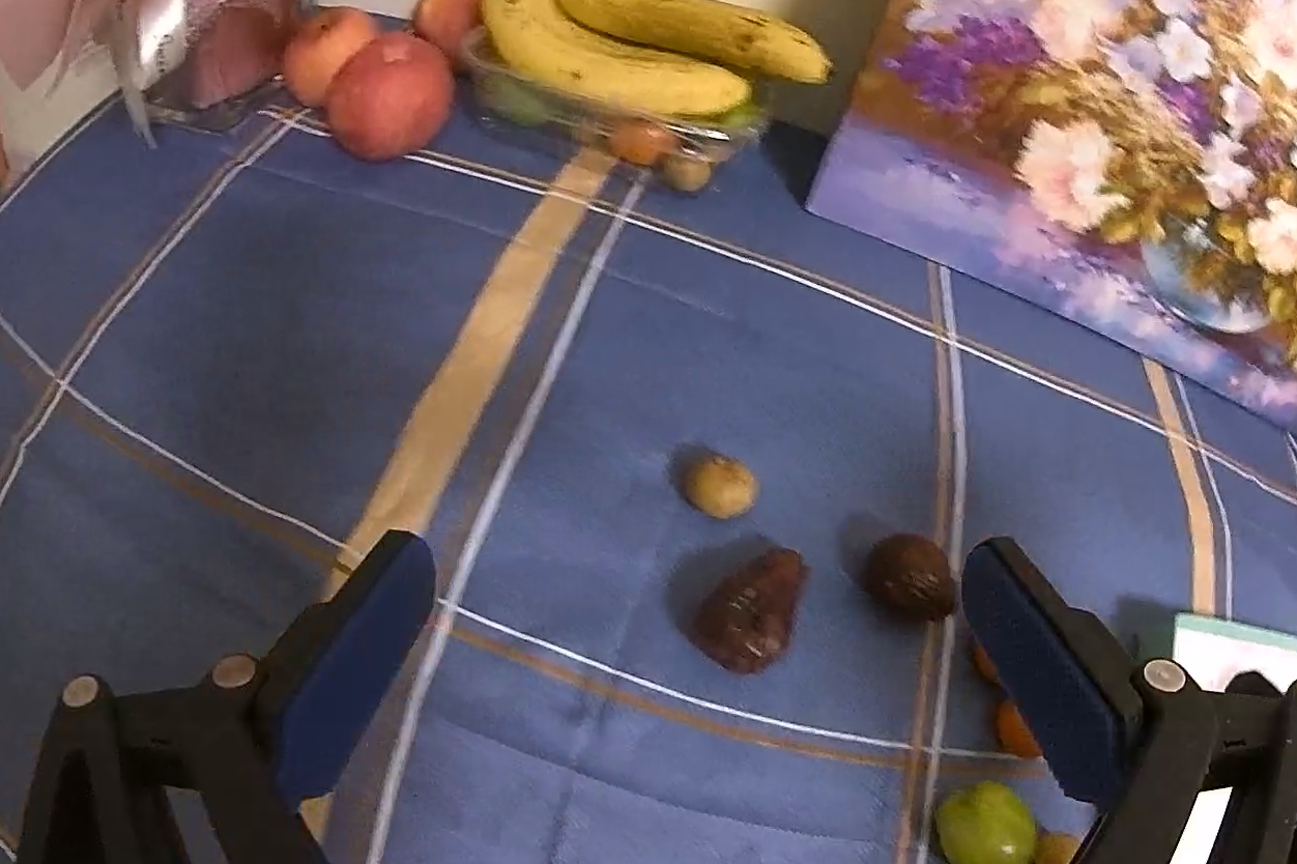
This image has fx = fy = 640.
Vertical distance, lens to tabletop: 23.0 cm
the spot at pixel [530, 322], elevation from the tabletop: 0.0 cm
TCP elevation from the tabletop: 10.8 cm
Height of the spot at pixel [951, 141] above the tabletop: 7.4 cm
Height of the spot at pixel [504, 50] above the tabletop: 5.7 cm
